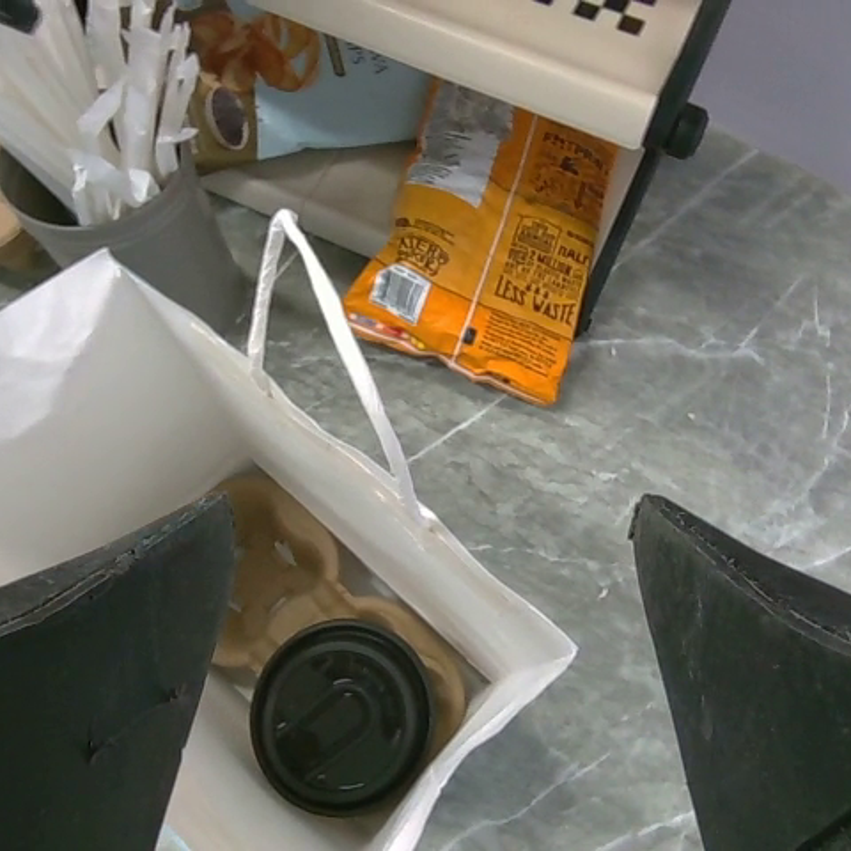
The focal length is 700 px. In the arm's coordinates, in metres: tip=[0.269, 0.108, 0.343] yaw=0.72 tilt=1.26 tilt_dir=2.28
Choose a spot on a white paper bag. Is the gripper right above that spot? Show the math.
White paper bag: pixel (94, 408)
Where the gripper would land: (438, 632)
Error right in the picture ≈ -0.143 m
Error up in the picture ≈ 0.072 m
Picture right, in the arm's axes = (cos(yaw), sin(yaw)) = (cos(0.72), sin(0.72)) = (0.752, 0.659)
Picture up, in the arm's axes = (-sin(yaw), cos(yaw)) = (-0.659, 0.752)
Move = error right × picture right + error up × picture up = -0.143 × (0.752, 0.659) + 0.072 × (-0.659, 0.752) = (-0.155, -0.040) m
New position = tip + move = (0.269, 0.108) + (-0.155, -0.040) = (0.114, 0.068) m
Distance to move = √((-0.155)² + (-0.040)²) = 0.160 m
Lined up (within 0.02 m)? 0.160 ≥ 0.02, so no
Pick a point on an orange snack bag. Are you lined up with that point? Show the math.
Orange snack bag: pixel (476, 282)
Where the gripper would land: (438, 632)
Error right in the picture ≈ 0.022 m
Error up in the picture ≈ 0.239 m
Picture right, in the arm's axes = (cos(yaw), sin(yaw)) = (cos(0.72), sin(0.72)) = (0.752, 0.659)
Picture up, in the arm's axes = (-sin(yaw), cos(yaw)) = (-0.659, 0.752)
Move = error right × picture right + error up × picture up = 0.022 × (0.752, 0.659) + 0.239 × (-0.659, 0.752) = (-0.141, 0.194) m
New position = tip + move = (0.269, 0.108) + (-0.141, 0.194) = (0.128, 0.302) m
Distance to move = √((-0.141)² + 0.194²) = 0.240 m
Lined up (within 0.02 m)? 0.240 ≥ 0.02, so no
